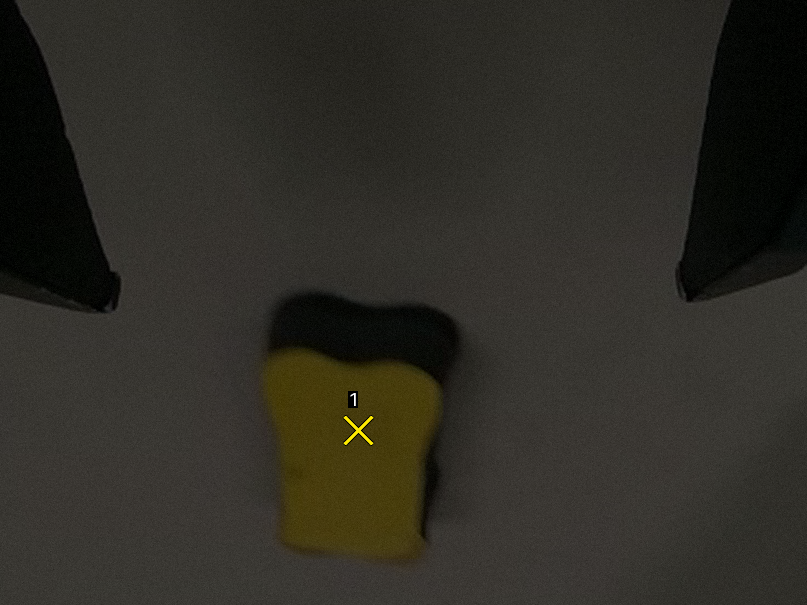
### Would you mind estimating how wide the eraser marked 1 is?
0.035 m

